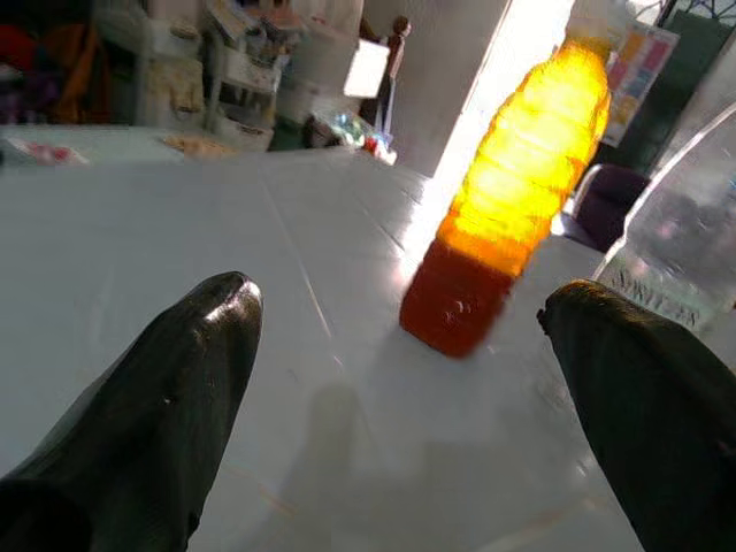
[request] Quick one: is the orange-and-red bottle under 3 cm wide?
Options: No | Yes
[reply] No
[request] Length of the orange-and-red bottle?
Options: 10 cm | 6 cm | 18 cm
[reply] 18 cm
